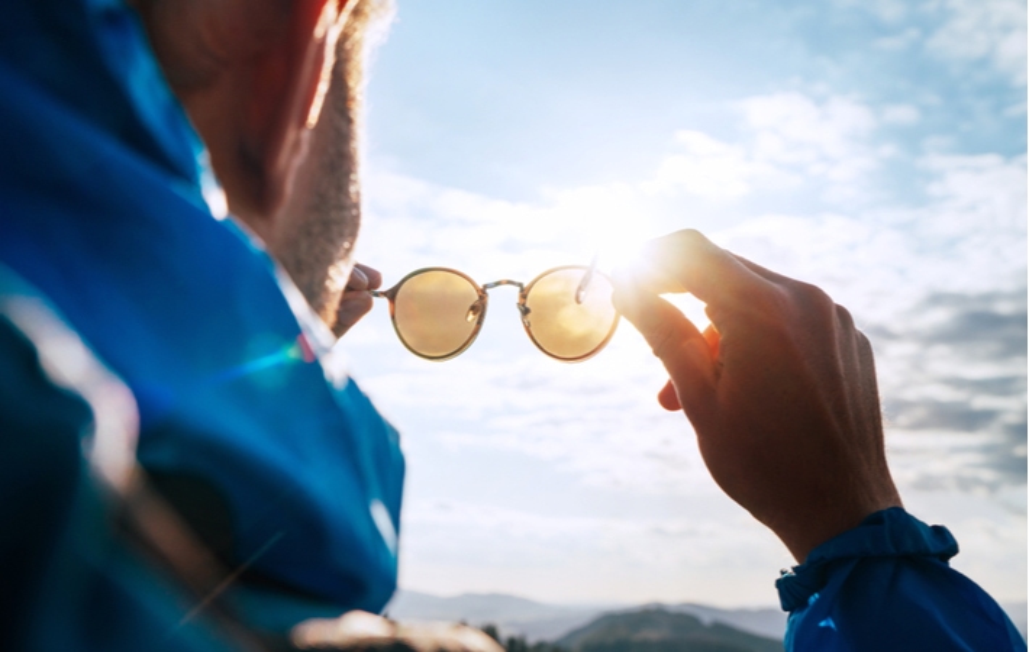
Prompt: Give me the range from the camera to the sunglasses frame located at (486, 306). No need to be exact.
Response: 23 inches

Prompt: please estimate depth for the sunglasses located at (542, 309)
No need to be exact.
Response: 22 inches

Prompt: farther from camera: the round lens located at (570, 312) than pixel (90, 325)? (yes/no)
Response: yes

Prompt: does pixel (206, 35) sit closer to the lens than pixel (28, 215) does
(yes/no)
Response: no

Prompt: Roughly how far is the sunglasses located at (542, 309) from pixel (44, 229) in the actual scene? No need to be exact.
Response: 15 inches

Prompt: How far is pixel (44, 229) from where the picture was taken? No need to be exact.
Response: 8 inches

